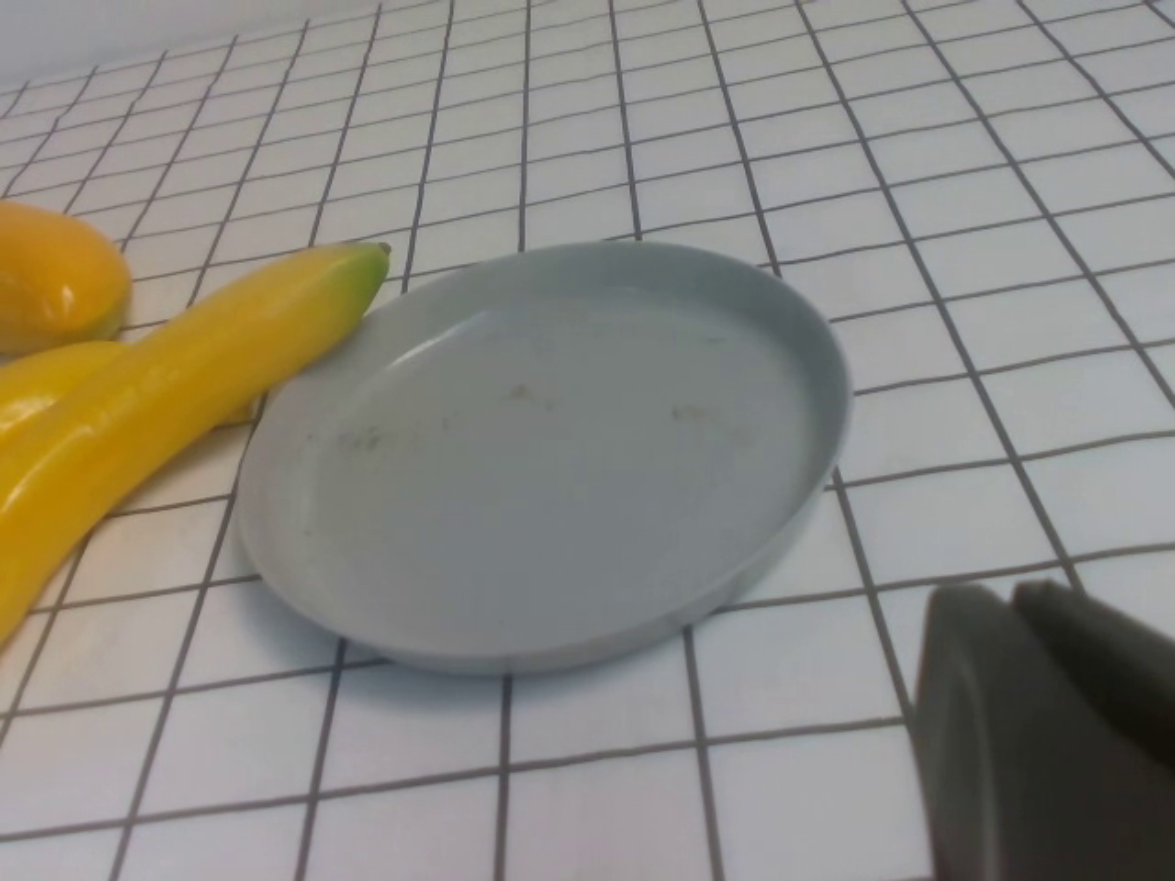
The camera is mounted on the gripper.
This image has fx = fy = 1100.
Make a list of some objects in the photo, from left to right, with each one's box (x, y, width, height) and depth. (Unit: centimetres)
- yellow banana: [0, 244, 387, 400]; 34.4 cm
- yellow banana: [0, 202, 130, 152]; 42.5 cm
- gray plate: [239, 242, 613, 432]; 33.8 cm

